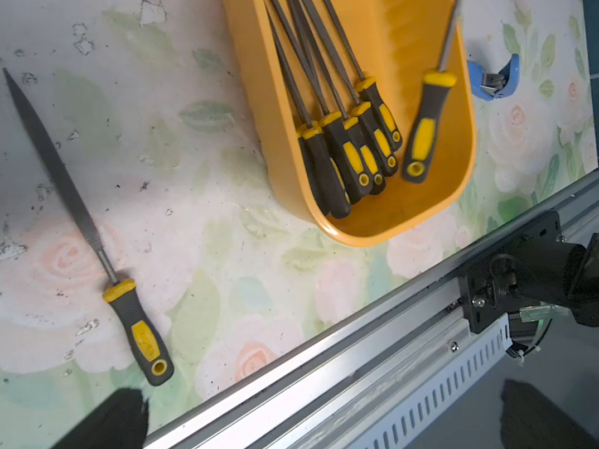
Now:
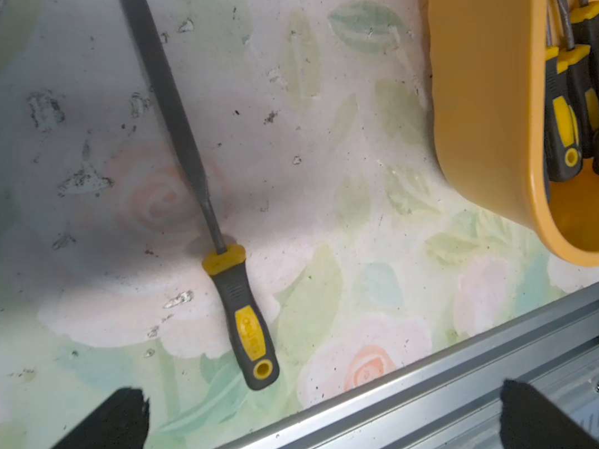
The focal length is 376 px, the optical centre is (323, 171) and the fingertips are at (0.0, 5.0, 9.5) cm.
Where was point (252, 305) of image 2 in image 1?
[145, 320]
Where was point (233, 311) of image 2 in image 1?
[130, 326]
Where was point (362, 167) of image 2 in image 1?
[221, 209]
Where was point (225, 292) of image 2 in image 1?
[122, 314]
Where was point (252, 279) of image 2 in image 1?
[144, 303]
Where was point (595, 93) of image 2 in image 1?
[382, 133]
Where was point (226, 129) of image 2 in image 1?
[111, 198]
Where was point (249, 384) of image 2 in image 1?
[150, 382]
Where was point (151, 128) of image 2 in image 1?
[54, 205]
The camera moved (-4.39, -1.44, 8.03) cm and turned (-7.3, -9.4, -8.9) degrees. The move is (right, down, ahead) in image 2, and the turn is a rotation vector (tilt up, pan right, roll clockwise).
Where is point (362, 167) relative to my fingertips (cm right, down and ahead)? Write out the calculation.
In image 1: (221, 209)
Lens distortion: small
Corrected for the turn = (221, 209) rotated by (7.3, 9.4, 8.9) degrees = (284, 150)
Disparity in x = 284 - 362 = -78 px
Pixels from centre = 284 - 323 = -39 px
Depth = (focal length · move right - pixels from centre · move ahead) / disparity = (376 · (-4.39) - (-39) · 8.03) / (-78) = (-1650.64 - (-313.17)) / (-78) = -1337.47 / (-78) = 17.1 cm
Right of the camera = (x - centre x) · depth / focal length = (362 - 323) · 17.1 / 376 = 1.8 cm
Down from the camera = (y - centre y) · depth / focal length = (167 - 171) · 17.1 / 376 = -0.2 cm
From the fingertips = (right, down, depth) - fingertips = (1.8, -0.2, 17.1) - (0.0, 5.0, 9.5) = (1.8, -5.2, 7.6) cm
Between the fingers? no
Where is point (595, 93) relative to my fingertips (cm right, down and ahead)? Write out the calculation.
In image 1: (382, 133)
Lens distortion: small
Corrected for the turn = (382, 133) rotated by (7.3, 9.4, 8.9) degrees = (459, 96)
Disparity in x = 459 - 595 = -136 px
Pixels from centre = 459 - 323 = 136 px
Depth = (focal length · move right - pixels from centre · move ahead) / disparity = (376 · (-4.39) - 136 · 8.03) / (-136) = (-1650.64 - 1092.08) / (-136) = -2742.72 / (-136) = 20.2 cm
Right of the camera ≈ 14.7 cm
Down from the camera ≈ -3.9 cm
From the fingertips = (right, down, depth) - fingertips = (14.7, -3.9, 20.2) - (0.0, 5.0, 9.5) = (14.7, -8.9, 10.7) cm
Between the fingers? no
